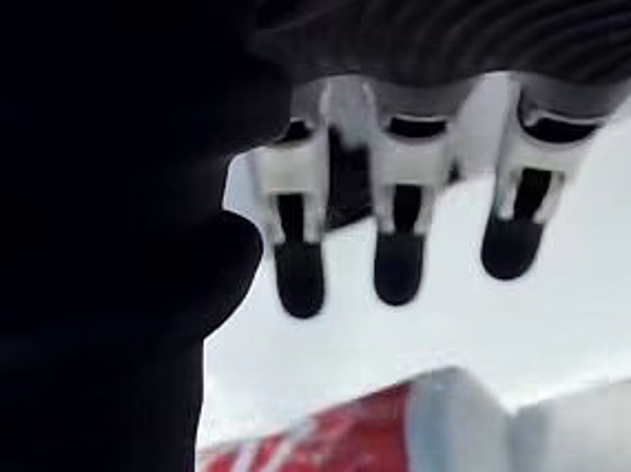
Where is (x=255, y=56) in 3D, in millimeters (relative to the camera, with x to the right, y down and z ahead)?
(-5, -15, 62)

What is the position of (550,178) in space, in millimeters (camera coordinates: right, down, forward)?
(48, -12, 139)

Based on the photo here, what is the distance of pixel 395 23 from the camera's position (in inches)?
3.44

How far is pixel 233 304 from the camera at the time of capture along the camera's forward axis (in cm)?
6.4

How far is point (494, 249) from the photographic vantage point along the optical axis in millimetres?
159

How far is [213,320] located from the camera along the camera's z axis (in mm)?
62

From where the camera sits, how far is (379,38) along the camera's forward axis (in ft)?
0.294

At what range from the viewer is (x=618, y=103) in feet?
0.365

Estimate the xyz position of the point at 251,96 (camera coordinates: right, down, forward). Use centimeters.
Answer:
(-0.5, -1.1, 6.1)

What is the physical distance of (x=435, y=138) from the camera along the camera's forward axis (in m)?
0.135

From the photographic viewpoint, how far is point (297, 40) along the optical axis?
0.081 meters

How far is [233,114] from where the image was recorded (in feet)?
0.197
